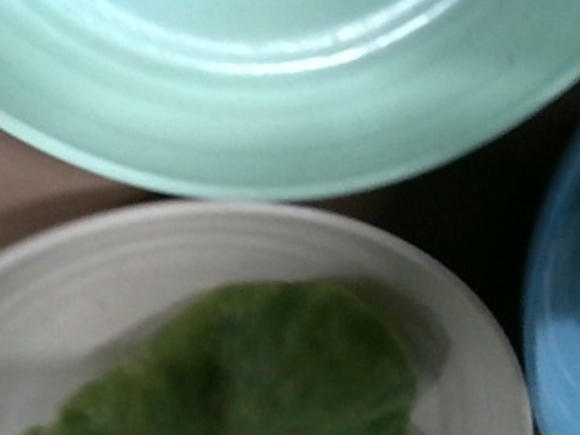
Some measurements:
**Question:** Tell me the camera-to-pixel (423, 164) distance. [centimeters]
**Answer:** 15.6cm

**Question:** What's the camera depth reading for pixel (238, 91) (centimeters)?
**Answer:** 15.8cm

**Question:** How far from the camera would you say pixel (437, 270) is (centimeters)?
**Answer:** 17.0cm

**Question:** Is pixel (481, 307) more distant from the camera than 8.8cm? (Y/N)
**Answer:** Y

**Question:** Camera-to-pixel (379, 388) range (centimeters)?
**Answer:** 19.7cm

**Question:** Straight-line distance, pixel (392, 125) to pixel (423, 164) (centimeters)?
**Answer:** 1.2cm

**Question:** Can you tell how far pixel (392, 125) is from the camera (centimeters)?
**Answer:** 16.1cm

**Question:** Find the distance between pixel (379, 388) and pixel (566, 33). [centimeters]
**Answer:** 10.0cm

